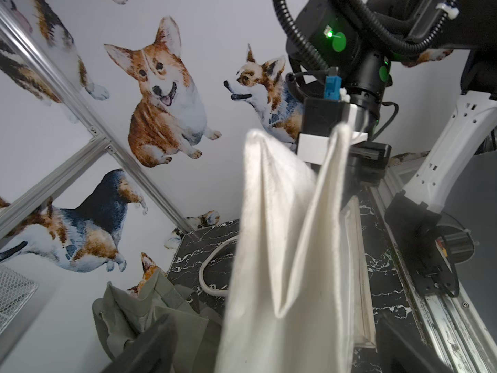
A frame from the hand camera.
[request] You're trying to reach the grey-green bag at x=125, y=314. Move left or right?
[reply] Left.
[request] Give me the depth of the grey-green bag. Roughly is fine.
[reply] 0.42 m.
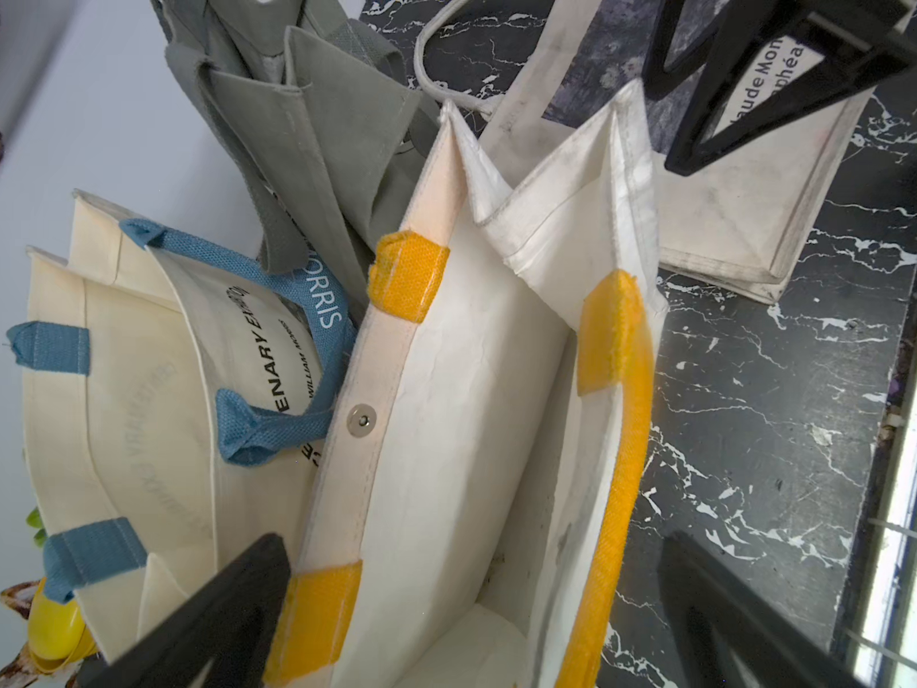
[request] You're trying to reach the grey-green bag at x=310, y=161. Move left or right?
[reply] Left.
[request] Give me the depth of the grey-green bag. Roughly is fine.
[reply] 0.20 m.
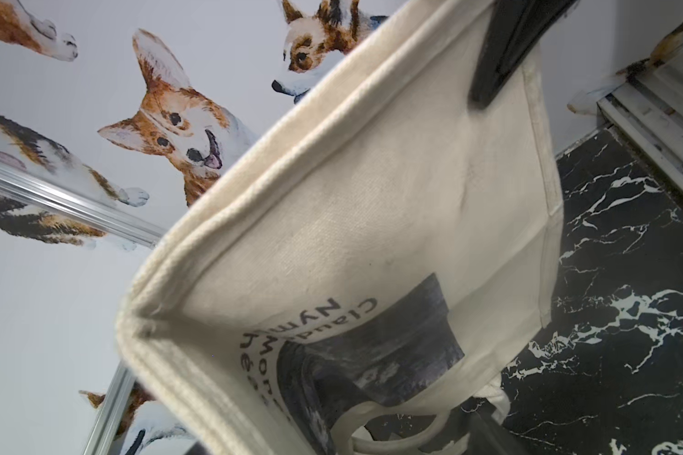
[request] Give me the depth of the white cloth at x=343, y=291. Roughly is fine.
[reply] 0.13 m.
